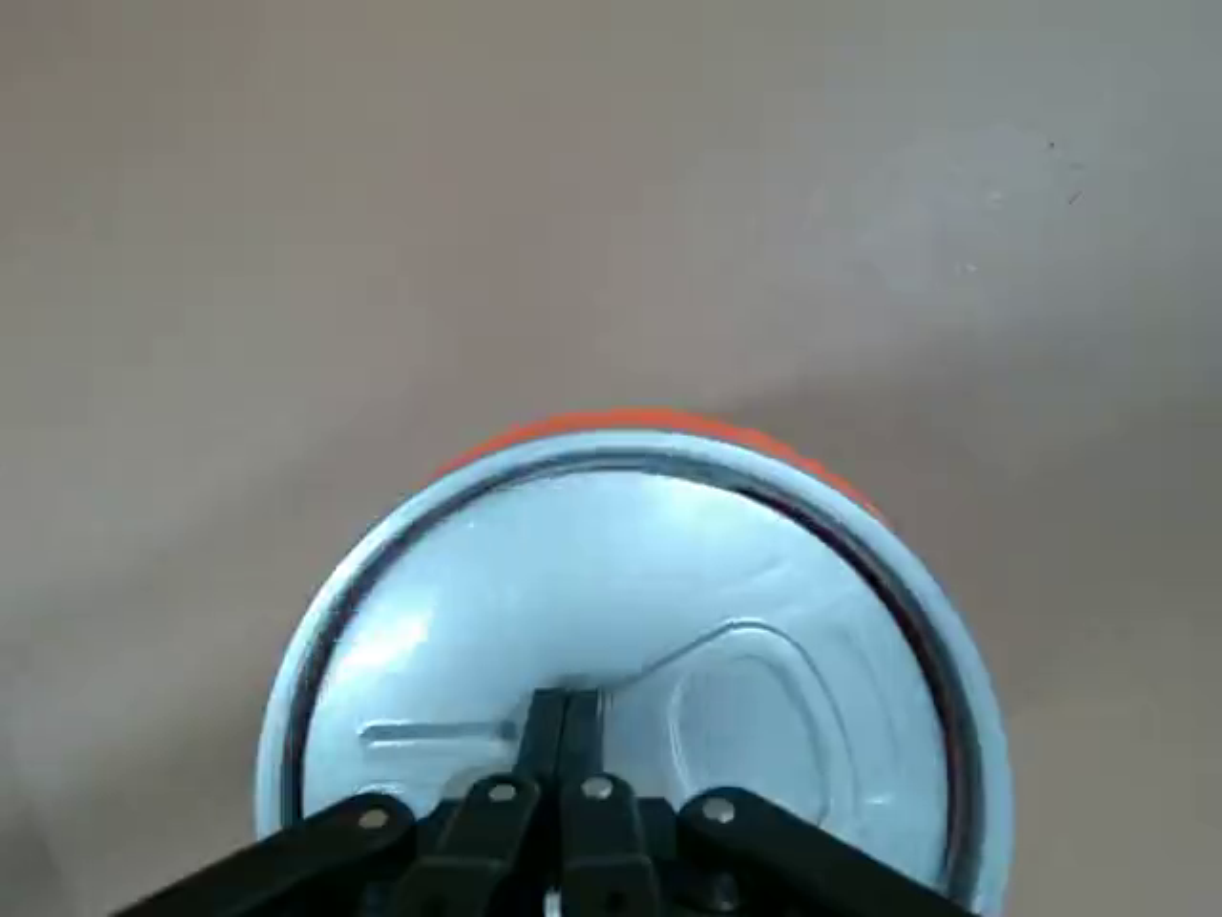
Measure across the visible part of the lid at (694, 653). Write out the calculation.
Real size ≈ 13.7 cm
Edges: (304, 621), (926, 673)
Size in the image = sqrt((926 - 304)^2 + (673 - 621)^2) = 624 px
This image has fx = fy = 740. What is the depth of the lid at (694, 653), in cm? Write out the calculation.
Depth = focal length * real size / size in the image = 740 * 13.7 / 624 = 16.2 cm
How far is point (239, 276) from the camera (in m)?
0.38
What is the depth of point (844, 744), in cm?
16.0
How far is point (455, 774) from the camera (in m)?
0.16
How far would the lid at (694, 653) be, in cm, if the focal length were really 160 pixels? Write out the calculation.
Depth = focal length * real size / size in the image = 160 * 13.7 / 624 = 3.5 cm
